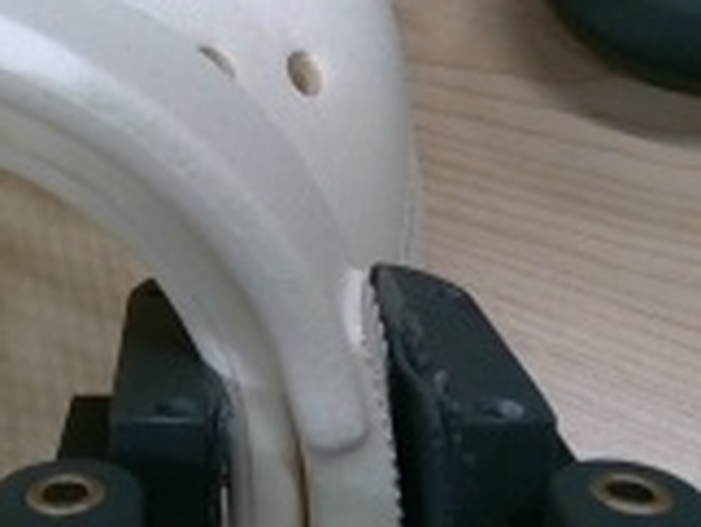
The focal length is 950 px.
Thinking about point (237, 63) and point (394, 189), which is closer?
point (237, 63)

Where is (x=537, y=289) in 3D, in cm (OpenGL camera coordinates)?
(3.6, -0.5, -19.5)

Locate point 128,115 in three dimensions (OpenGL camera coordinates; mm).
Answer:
(-17, 11, -69)

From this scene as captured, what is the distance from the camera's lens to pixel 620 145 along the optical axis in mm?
210

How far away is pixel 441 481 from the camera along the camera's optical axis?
0.254 feet

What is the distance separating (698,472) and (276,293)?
127mm

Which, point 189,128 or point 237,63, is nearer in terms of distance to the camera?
point 189,128

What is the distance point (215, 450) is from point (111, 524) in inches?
0.53

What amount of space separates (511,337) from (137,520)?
132mm

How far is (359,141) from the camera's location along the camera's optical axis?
12.2cm

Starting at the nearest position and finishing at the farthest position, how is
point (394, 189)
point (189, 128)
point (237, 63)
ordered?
point (189, 128)
point (237, 63)
point (394, 189)

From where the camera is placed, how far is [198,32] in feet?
0.354

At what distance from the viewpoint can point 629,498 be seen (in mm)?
76

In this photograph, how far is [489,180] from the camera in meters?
0.208

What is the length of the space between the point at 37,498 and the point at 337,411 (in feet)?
0.081

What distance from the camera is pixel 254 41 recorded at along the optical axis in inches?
4.46

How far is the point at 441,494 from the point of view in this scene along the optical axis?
3.05 inches

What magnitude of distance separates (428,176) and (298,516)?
13.6 cm

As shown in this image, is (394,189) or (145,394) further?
(394,189)

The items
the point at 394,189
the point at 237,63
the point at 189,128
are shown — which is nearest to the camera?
the point at 189,128

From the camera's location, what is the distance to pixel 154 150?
7.0 cm

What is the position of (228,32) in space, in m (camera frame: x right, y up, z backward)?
(-0.015, 0.027, -0.111)
